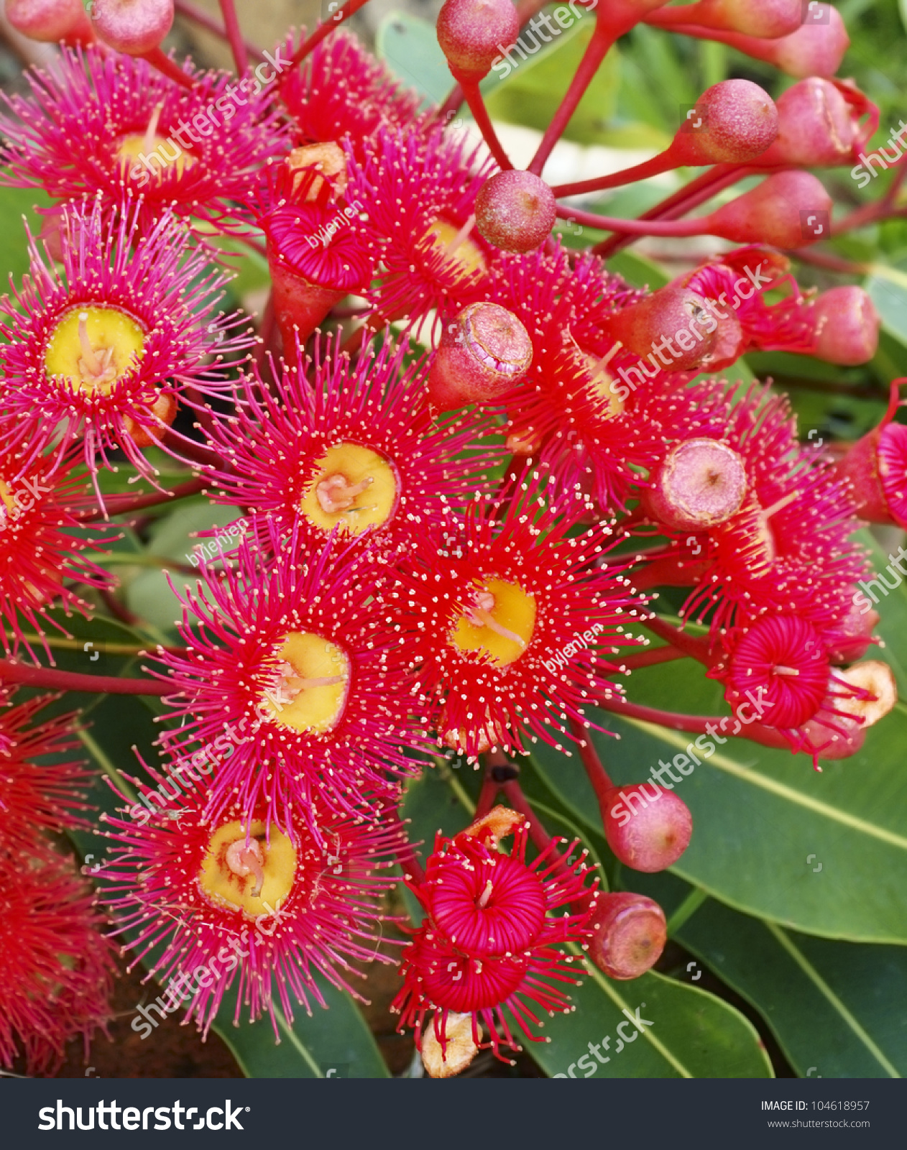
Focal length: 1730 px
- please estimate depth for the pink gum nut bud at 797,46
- 25.7 cm
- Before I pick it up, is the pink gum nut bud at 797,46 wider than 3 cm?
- Nope
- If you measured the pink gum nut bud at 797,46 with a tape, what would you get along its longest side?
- 2.4 cm
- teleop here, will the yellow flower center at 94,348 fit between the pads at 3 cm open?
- Yep
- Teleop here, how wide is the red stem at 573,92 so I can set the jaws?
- 0.2 cm
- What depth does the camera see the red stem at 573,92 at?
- 23.1 cm
